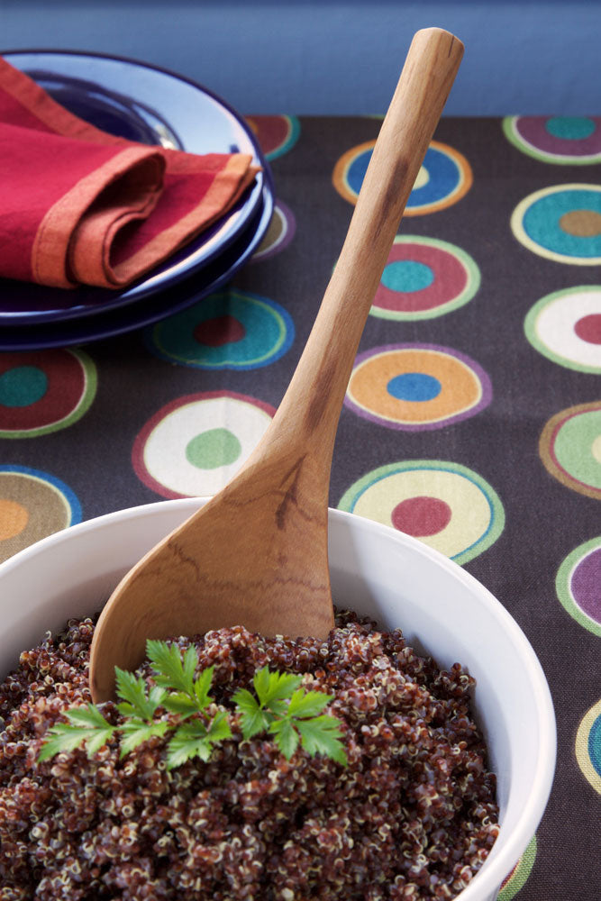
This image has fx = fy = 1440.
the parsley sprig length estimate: 8.7 cm
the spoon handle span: 15.6 cm
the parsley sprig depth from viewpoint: 44.3 cm
